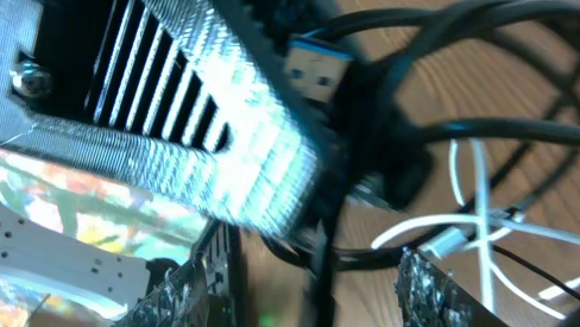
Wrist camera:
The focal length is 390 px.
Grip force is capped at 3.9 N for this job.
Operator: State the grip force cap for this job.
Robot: 3.9 N
Operator: What depth would a depth sensor at the camera report for the spot at 436,112 in centimeters? No need to be exact. Don't use digits.
Robot: Forty-seven centimetres
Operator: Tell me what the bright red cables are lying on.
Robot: The cables in view are black and white, not bright red, and they're over a brown surface.
Operator: Is it more than 20 centimetres from the camera to the spot at 459,266?
Robot: Yep
Operator: closest to cam between the blue-tongued metal plug at 315,67 and the spot at 229,69?
Robot: The spot at 229,69
Operator: How far into the scene is the spot at 196,321, counting from the camera in centimeters? No need to be exact. Don't use digits.
Robot: Eight centimetres
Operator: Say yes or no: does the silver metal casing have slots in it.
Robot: Yes, it has a row of slots.
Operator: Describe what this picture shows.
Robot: A blurry close-up shows a silver slotted metal casing and a metal plug among black and white cables, with a brown surface and a colourful patterned area behind them.
